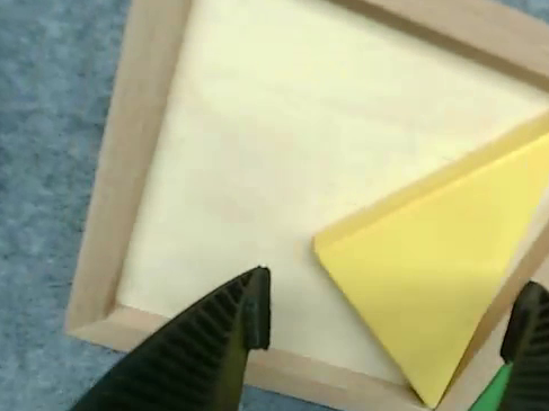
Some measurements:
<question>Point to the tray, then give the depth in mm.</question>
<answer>(120, 153), 124 millimetres</answer>
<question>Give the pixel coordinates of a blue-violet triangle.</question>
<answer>not in frame</answer>
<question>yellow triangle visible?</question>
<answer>yes</answer>
